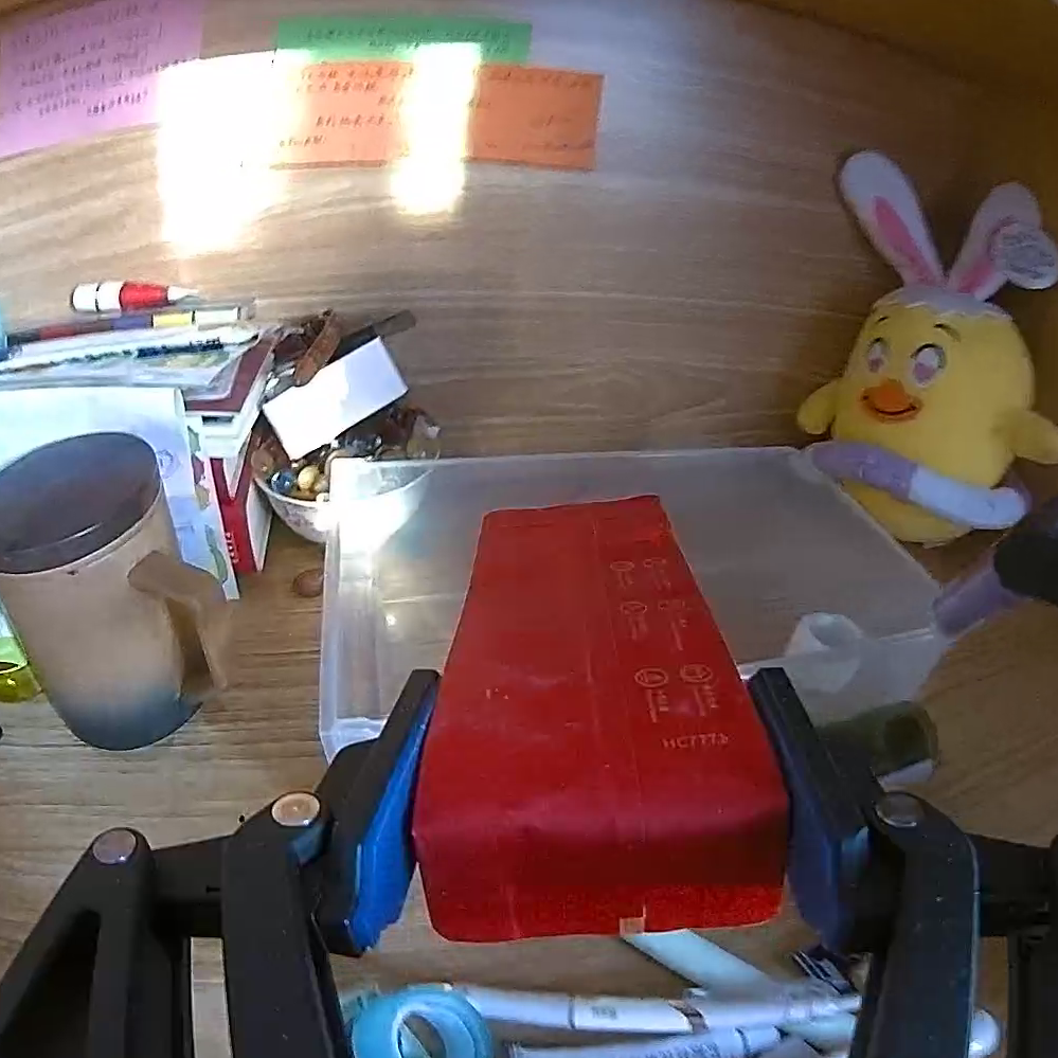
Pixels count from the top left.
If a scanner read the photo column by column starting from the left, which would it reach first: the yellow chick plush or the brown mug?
the brown mug
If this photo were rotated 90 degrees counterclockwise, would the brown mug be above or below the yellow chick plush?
below
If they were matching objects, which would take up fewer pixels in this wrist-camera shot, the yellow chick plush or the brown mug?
the yellow chick plush
